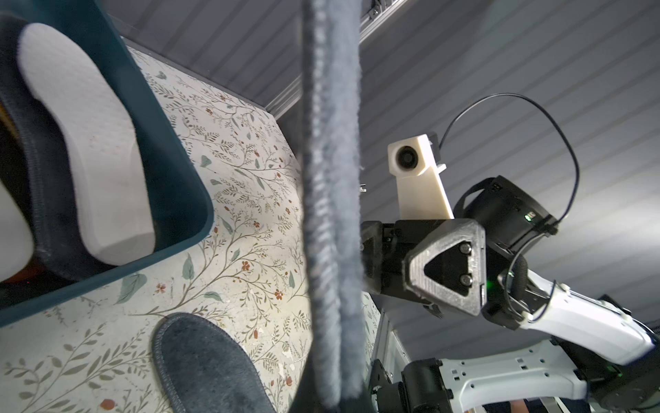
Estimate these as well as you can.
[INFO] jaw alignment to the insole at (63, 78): 9.7 inches to the left, then 3.6 inches up
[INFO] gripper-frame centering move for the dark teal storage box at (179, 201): 6.7 inches to the left, then 1.0 inches down
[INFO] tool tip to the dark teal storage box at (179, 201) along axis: 6.8 inches
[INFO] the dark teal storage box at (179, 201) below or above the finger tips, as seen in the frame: above
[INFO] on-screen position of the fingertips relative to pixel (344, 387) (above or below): above
